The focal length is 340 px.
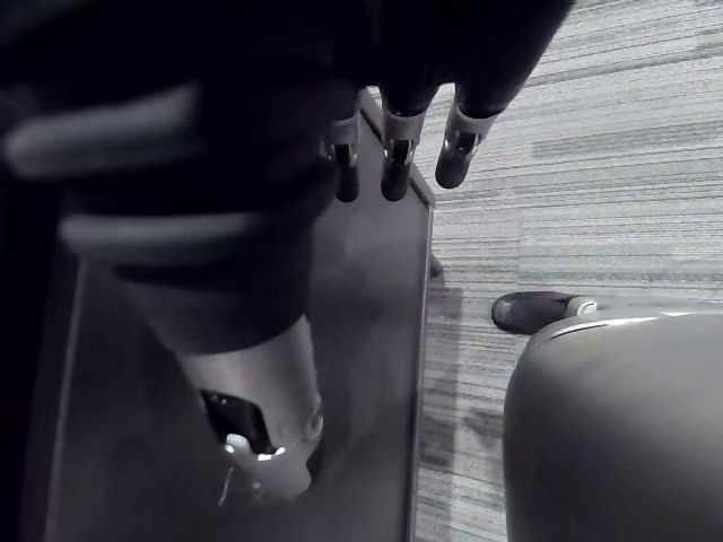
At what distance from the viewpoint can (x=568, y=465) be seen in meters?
0.112

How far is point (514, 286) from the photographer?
58.5cm

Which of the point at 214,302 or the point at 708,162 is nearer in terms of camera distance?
the point at 214,302

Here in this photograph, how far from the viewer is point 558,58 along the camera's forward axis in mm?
595

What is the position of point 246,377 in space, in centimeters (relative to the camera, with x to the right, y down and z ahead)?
(-2.0, 1.8, 6.5)

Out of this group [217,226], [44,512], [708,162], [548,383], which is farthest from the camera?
[708,162]

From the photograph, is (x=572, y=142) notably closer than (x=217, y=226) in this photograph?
No

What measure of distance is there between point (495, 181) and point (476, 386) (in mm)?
364

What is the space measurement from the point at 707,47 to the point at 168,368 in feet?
2.719

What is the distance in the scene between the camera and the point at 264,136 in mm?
49

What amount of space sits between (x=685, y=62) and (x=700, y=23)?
0.072m

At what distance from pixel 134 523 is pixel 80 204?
3.67 inches

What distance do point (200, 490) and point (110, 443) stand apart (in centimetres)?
4.0

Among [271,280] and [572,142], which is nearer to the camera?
[271,280]

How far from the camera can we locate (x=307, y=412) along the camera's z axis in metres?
0.082

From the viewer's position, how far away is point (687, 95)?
513 millimetres

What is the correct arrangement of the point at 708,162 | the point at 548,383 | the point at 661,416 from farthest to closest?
1. the point at 708,162
2. the point at 548,383
3. the point at 661,416

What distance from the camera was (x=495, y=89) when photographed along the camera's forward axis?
3.49 inches

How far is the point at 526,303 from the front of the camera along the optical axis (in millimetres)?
538

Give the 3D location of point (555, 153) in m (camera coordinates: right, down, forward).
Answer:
(0.345, -0.220, 0.577)

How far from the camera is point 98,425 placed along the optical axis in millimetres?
87

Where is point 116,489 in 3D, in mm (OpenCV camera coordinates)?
(-63, 55, 90)

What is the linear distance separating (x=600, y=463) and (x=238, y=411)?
105 mm
